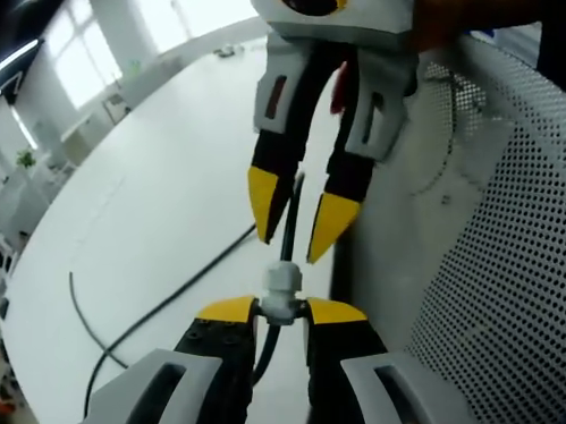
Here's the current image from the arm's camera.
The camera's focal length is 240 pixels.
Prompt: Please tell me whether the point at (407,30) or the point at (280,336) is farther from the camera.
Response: The point at (280,336).

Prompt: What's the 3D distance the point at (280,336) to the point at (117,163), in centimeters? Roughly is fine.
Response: 77 centimetres.

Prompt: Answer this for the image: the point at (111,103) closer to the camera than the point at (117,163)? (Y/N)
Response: N.

